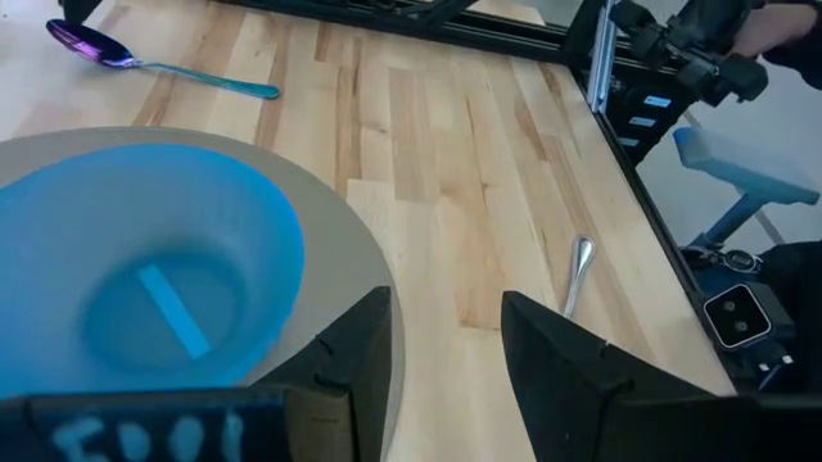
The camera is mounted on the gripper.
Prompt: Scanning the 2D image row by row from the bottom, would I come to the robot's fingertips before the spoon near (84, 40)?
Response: Yes.

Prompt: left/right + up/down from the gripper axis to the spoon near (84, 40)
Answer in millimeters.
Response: Shift 306 mm left and 93 mm up.

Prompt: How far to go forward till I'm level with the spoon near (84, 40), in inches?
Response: Approx. 12.1 in.

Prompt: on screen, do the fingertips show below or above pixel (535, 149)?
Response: The fingertips appear below pixel (535, 149) in the shot.

